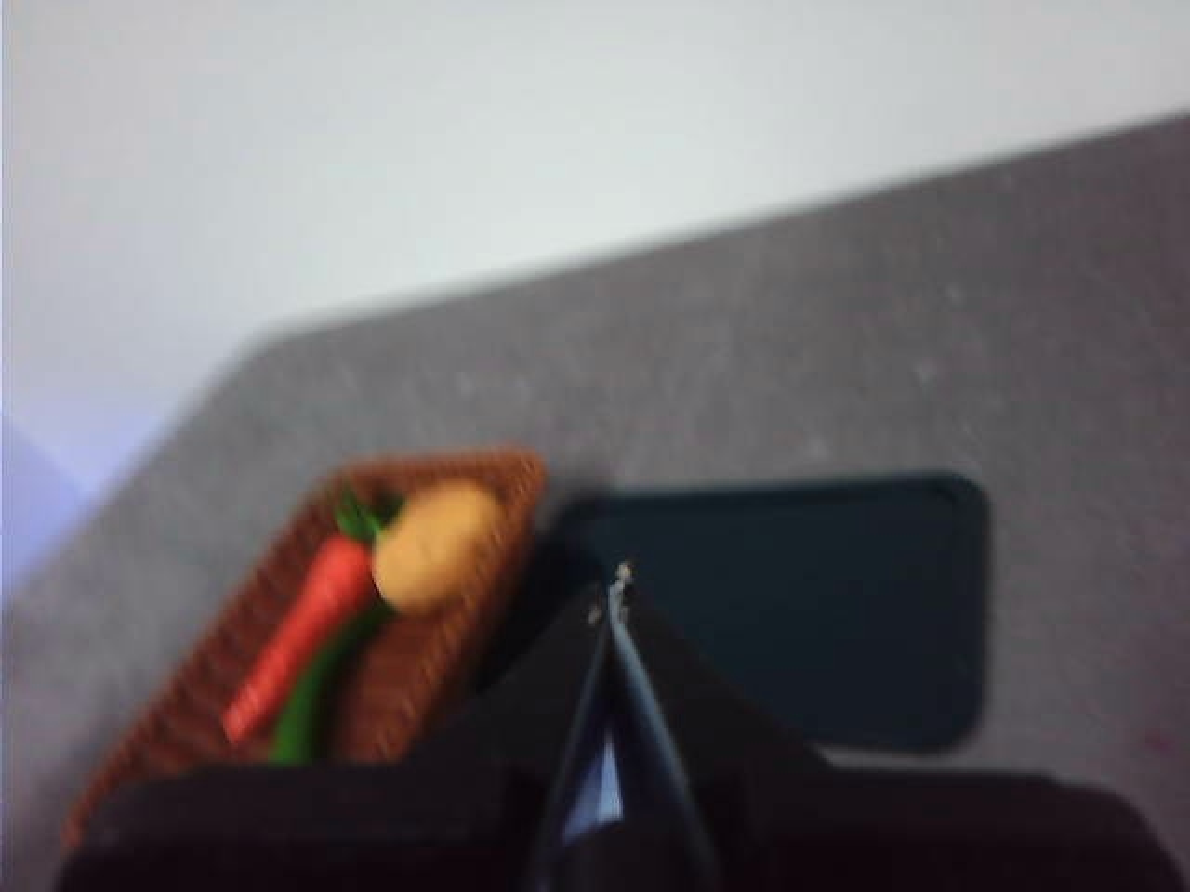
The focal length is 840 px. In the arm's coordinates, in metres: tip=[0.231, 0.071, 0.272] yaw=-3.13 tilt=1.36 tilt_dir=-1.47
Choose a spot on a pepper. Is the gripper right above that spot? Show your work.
Pepper: pixel (307, 707)
Going straight down, the gripper lands: below the image
Offset right in the image ≈ -0.259 m
Offset up in the image ≈ 0.217 m
Image right, in the arm's axes = (cos(yaw), sin(yaw)) = (cos(-3.13), sin(-3.13)) = (-1.000, -0.012)
Image up, in the arm's axes = (-sin(yaw), cos(yaw)) = (0.012, -1.000)
Move = offset right × image right + offset up × image up = -0.259 × (-1.000, -0.012) + 0.217 × (0.012, -1.000) = (0.262, -0.214) m
New position = tip + move = (0.231, 0.071) + (0.262, -0.214) = (0.493, -0.143) m
Distance to move = √(0.262² + (-0.214)²) = 0.338 m
Lined up (within 0.02 m)? 0.338 ≥ 0.02, so no
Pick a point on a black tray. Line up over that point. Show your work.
Black tray: pixel (817, 595)
Going straight down, the gripper lands: below the image
Offset right in the image ≈ 0.026 m
Offset up in the image ≈ 0.231 m
Image right, in the arm's axes = (cos(yaw), sin(yaw)) = (cos(-3.13), sin(-3.13)) = (-1.000, -0.012)
Image up, in the arm's axes = (-sin(yaw), cos(yaw)) = (0.012, -1.000)
Move = offset right × image right + offset up × image up = 0.026 × (-1.000, -0.012) + 0.231 × (0.012, -1.000) = (-0.023, -0.231) m
New position = tip + move = (0.231, 0.071) + (-0.023, -0.231) = (0.208, -0.160) m
Distance to move = √((-0.023)² + (-0.231)²) = 0.232 m
Lined up to begin with (within 0.02 m)? 0.232 ≥ 0.02, so no
